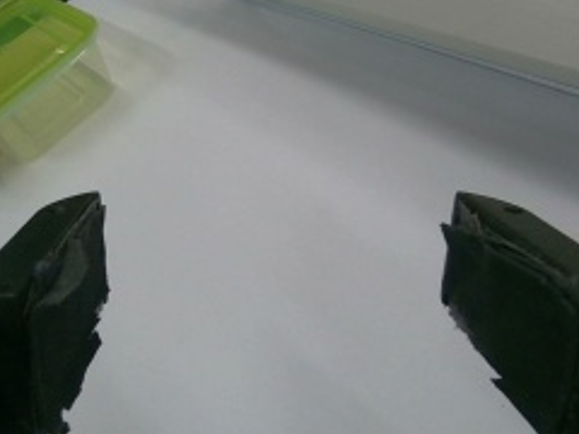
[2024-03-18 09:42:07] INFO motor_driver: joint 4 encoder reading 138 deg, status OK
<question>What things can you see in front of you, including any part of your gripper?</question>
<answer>I can see a clear plastic container with a green lid, a white surface, and my two dark gripper fingers with ragged edges.</answer>
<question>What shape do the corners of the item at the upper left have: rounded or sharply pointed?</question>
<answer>The corners are rounded.</answer>
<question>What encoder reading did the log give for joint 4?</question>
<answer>138 degrees</answer>
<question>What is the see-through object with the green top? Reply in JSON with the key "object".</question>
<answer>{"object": "plastic container with a lid"}</answer>
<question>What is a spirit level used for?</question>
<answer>A spirit level is used to check whether a surface is perfectly horizontal or vertical.</answer>
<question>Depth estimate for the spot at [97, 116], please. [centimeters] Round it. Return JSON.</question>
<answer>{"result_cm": 33}</answer>
